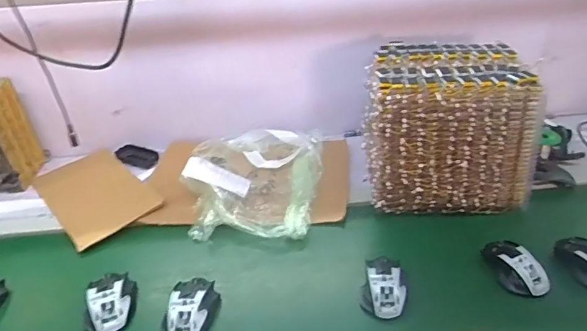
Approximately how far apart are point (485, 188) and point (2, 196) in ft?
3.378

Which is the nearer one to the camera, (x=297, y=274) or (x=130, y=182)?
(x=297, y=274)

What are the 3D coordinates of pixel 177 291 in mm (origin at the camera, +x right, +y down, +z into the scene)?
(-178, 196, 756)

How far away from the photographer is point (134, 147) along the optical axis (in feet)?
3.900

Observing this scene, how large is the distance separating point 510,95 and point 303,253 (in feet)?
1.517

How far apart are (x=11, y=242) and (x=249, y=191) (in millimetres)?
459

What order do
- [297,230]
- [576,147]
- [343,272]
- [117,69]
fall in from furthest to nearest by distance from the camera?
[117,69] → [576,147] → [297,230] → [343,272]

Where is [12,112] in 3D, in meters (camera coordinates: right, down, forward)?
(-0.623, -0.121, 1.095)

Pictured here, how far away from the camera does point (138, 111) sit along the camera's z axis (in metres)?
1.210

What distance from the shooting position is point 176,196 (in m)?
0.994

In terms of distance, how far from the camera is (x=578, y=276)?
0.733 m

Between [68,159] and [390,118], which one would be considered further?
[68,159]

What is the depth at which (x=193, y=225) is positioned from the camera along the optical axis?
3.043 ft

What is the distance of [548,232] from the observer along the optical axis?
3.039ft

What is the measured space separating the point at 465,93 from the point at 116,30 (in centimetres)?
83.6

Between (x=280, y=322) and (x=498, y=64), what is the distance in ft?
2.014

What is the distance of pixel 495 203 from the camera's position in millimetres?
881

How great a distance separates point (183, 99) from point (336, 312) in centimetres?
71.9

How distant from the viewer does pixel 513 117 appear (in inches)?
31.14

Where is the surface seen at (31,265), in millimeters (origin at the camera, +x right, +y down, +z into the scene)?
(-465, 178, 890)

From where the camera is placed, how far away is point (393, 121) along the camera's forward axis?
0.814 m

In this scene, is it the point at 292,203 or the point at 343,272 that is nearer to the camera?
the point at 343,272

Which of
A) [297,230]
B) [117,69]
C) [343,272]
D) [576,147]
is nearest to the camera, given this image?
[343,272]
